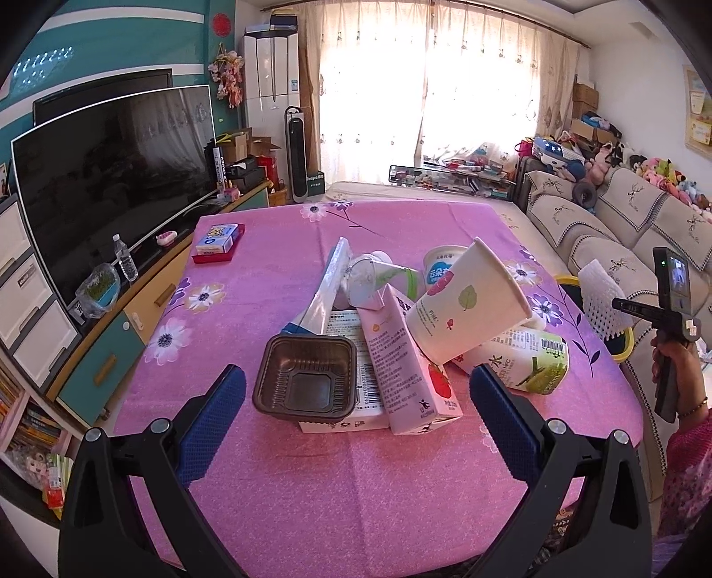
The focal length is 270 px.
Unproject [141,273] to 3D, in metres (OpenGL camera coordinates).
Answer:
(-0.994, 0.090, -1.001)

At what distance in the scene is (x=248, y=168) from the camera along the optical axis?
1.871 m

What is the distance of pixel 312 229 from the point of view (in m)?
0.478

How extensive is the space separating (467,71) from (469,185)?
4.089 ft

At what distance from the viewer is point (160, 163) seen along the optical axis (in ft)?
3.978

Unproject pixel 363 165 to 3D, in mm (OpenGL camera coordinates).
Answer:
(105, 1351, -2690)

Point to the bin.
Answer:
[622,351]

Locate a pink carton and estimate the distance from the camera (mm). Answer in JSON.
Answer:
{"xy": [410, 378], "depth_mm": 182}

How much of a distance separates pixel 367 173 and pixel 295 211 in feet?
8.244

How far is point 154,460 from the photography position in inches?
1.86

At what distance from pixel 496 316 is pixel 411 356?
0.219 ft

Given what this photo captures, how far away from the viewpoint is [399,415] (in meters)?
0.174

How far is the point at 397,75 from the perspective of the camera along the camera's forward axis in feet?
6.731

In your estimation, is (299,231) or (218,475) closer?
(218,475)

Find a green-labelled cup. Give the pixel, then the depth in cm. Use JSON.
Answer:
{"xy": [524, 360], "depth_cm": 19.8}

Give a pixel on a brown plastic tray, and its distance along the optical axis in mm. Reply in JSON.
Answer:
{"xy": [307, 383], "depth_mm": 207}

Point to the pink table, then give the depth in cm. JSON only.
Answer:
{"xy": [267, 266], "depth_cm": 39.2}

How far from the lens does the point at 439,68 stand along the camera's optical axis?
1921mm

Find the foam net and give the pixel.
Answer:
[601, 302]

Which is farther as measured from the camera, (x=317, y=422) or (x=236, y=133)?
(x=236, y=133)

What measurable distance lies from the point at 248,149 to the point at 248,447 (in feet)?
7.262

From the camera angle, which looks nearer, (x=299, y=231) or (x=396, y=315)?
(x=396, y=315)

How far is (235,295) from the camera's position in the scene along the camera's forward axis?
0.339 m
